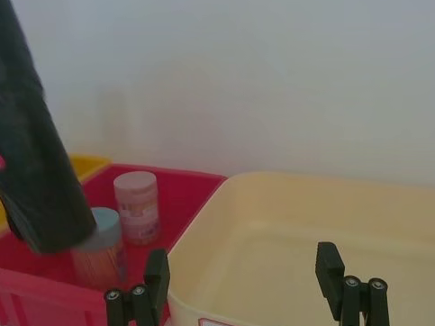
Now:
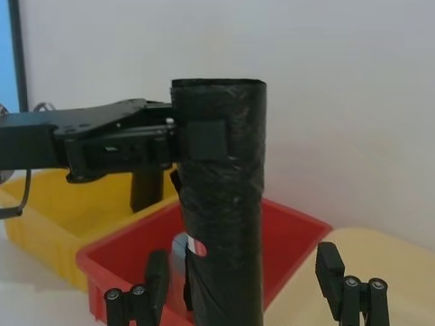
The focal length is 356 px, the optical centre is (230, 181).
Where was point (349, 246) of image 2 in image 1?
[245, 189]
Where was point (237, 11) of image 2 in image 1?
out of view
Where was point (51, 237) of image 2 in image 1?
out of view
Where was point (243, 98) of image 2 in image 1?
moved
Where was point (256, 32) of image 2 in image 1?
[110, 6]
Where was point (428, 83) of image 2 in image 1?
[273, 23]
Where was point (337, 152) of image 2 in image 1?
[215, 107]
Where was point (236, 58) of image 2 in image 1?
[98, 36]
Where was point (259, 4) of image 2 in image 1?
out of view
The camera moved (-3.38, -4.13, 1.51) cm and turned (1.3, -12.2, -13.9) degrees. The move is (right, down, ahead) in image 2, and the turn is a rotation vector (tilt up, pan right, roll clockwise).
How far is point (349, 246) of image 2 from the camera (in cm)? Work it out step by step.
Same point in image 1: (245, 189)
Lens distortion: small
Corrected for the turn = (245, 189) rotated by (-1.3, 12.2, 13.9) degrees = (319, 210)
Disparity in y = 210 − 246 = -36 px
Pixels from centre = 210 − 181 = 29 px
Depth = (focal length × move down − pixels from centre × move ahead) / disparity = (356 × (-4.13) − 29 × 1.51) / (-36) = (-1470.28 − 43.79) / (-36) = -1514.07 / (-36) = 42.1 cm
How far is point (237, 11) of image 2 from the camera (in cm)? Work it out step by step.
Same point in image 1: out of view, so can't triangulate
Depth ≈ 48.7 cm
